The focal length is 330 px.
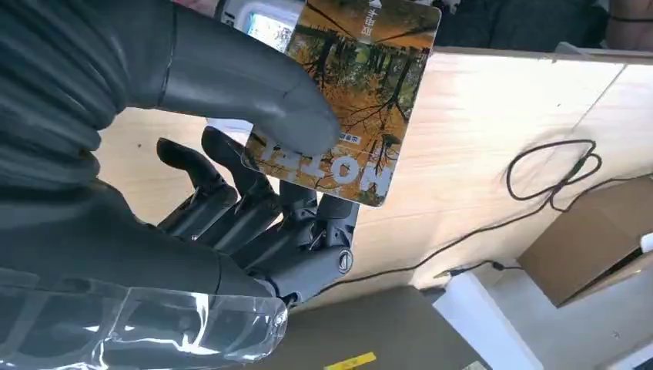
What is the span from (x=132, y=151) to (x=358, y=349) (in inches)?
14.93

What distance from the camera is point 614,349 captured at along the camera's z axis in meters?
0.772

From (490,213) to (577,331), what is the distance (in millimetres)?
537

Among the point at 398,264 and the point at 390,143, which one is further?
the point at 398,264

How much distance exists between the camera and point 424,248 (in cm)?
51.7

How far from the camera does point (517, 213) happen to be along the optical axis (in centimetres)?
55.3

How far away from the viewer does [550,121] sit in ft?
1.280

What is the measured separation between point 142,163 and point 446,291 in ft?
2.006

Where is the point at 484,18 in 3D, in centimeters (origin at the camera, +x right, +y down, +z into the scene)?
(53.5, -57.7, 112.3)

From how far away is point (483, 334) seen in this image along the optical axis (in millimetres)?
598

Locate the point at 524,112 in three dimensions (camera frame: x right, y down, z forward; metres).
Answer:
(0.214, -0.082, 0.359)

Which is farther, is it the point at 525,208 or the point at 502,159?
the point at 525,208

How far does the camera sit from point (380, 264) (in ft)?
1.649

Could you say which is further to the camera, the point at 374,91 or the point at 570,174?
the point at 570,174

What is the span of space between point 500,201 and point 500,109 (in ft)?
0.663

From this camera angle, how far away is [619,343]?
0.787 meters

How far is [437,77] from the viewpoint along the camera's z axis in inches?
11.09

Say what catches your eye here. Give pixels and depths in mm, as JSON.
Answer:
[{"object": "card", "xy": [346, 101], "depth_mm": 126}]
